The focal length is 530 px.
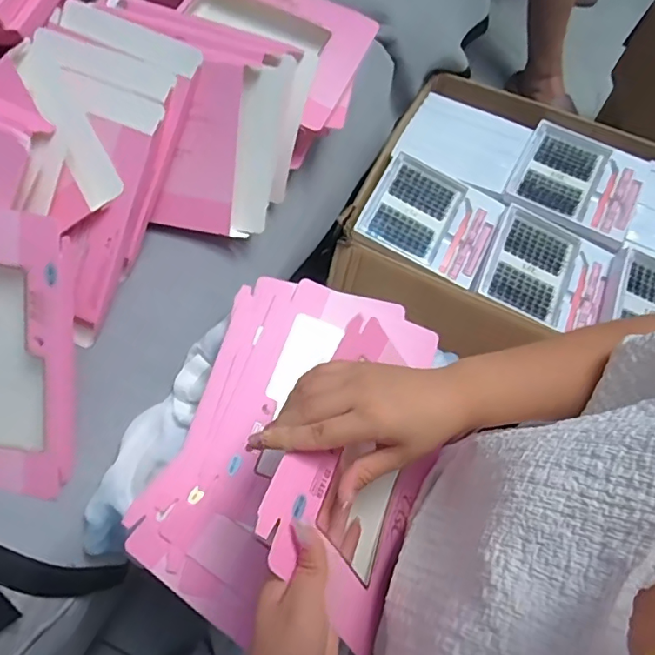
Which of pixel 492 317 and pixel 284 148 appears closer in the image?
pixel 284 148

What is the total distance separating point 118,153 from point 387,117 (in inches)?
17.05

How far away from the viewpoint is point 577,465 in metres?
0.27

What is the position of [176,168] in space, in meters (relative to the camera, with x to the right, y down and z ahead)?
(-0.150, -0.160, 0.552)

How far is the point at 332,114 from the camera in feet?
1.89

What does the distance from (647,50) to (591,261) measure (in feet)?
1.65

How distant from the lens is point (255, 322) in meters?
0.53

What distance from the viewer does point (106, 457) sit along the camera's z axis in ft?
1.74

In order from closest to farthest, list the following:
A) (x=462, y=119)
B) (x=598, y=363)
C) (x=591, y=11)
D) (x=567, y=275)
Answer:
(x=598, y=363), (x=567, y=275), (x=462, y=119), (x=591, y=11)

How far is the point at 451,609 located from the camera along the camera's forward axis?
0.29m

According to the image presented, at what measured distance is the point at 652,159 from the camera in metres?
0.74

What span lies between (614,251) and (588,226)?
5.3 centimetres

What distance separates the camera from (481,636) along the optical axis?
0.26 m

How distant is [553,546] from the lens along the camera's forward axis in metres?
0.26

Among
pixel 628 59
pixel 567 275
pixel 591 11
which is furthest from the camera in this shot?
pixel 591 11

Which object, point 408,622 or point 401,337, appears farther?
point 401,337

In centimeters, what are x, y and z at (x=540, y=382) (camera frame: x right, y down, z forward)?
(16.2, 4.2, 38.8)

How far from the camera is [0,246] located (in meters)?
0.43

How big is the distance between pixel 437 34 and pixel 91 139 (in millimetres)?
589

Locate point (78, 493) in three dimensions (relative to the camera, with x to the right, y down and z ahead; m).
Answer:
(-0.228, 0.154, 0.509)

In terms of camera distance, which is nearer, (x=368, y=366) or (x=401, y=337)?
(x=368, y=366)

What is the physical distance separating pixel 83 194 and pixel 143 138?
0.07 m

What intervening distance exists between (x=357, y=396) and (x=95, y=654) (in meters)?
0.72
